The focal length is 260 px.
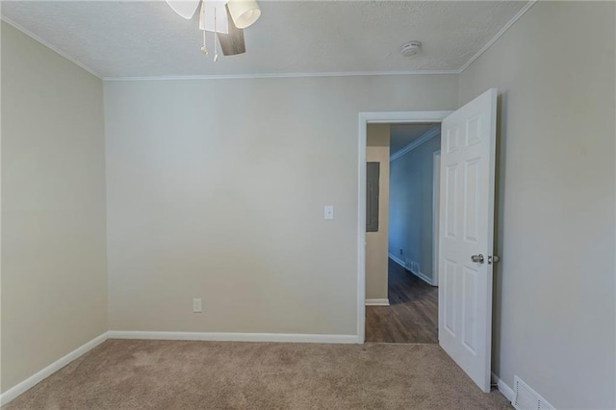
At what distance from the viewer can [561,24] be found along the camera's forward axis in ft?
4.40

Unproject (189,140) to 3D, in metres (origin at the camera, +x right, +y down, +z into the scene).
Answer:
(-1.08, -0.59, 2.39)

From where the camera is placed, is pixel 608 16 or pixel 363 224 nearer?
pixel 608 16

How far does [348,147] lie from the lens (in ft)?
7.70

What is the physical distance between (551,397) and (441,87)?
225cm

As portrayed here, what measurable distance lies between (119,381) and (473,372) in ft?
8.18

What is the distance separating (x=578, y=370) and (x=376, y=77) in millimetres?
2294

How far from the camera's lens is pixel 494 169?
1.68 meters

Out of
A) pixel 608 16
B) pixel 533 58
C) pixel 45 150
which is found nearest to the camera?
pixel 608 16

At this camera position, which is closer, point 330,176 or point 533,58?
point 533,58

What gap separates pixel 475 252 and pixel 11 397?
3.18 metres

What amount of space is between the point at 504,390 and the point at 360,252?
130cm

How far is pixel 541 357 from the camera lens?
1.45m

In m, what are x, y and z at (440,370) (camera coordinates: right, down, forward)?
(1.00, 1.25, 1.98)

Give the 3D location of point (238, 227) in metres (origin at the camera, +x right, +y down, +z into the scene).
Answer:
(-0.64, 0.21, 2.39)

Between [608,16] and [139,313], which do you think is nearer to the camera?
[608,16]

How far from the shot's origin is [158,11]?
156cm

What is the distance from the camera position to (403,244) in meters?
5.42

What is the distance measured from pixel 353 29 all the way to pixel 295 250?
1752 millimetres

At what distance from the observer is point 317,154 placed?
235 centimetres

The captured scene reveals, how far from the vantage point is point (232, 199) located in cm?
239

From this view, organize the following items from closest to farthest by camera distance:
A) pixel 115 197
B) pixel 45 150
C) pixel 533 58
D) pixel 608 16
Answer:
pixel 608 16, pixel 533 58, pixel 45 150, pixel 115 197

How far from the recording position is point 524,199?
1577mm
